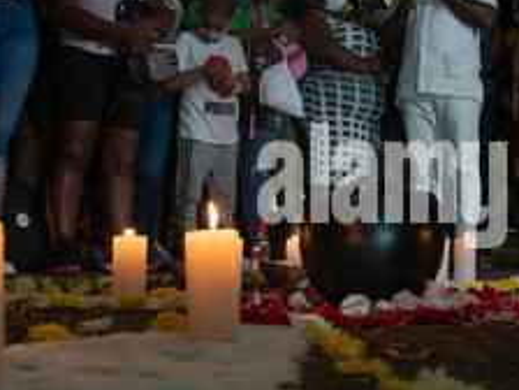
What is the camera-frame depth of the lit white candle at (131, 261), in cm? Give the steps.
Opposite edges: (129, 229), (128, 302)
Real size across the view ≈ 27.9 cm
Apparent size = sqrt((129 - 128)^2 + (302 - 229)^2) = 73 px
Focal length ≈ 910 px
Distance from the camera = focal length * real size / apparent size = 910 * 27.9 / 73 = 347.8 cm
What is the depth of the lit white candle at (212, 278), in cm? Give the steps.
Opposite edges: (213, 201), (209, 338)
Real size across the view ≈ 35.0 cm
Apparent size = sqrt((213 - 209)^2 + (338 - 201)^2) = 137 px
Distance from the camera = focal length * real size / apparent size = 910 * 35.0 / 137 = 232.5 cm
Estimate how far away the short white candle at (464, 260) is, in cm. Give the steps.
Opposite edges: (465, 231), (466, 282)
Real size across the view ≈ 22.7 cm
Apparent size = sqrt((466 - 465)^2 + (282 - 231)^2) = 51 px
Distance from the camera = focal length * real size / apparent size = 910 * 22.7 / 51 = 405.0 cm
